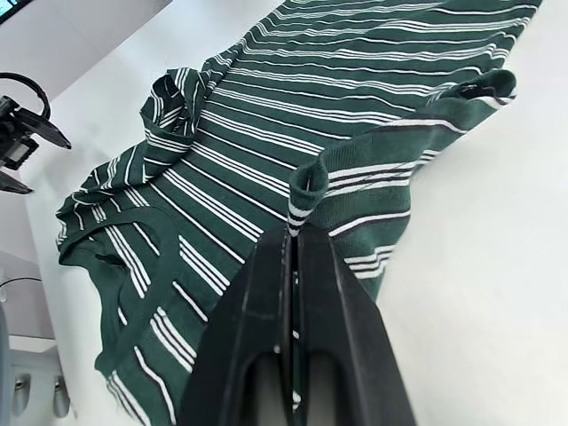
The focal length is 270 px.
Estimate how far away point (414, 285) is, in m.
0.132
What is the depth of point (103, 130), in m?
0.395
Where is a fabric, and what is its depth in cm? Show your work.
Location: (311, 123)
Opposite edges: (99, 293), (528, 21)
Apparent size = sqrt((528 - 99)**2 + (293 - 21)**2) = 508 px
True size ~ 38.2 cm
Distance from the camera = focal length * true size / apparent size = 270 * 38.2 / 508 = 20.3 cm
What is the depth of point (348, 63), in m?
0.244
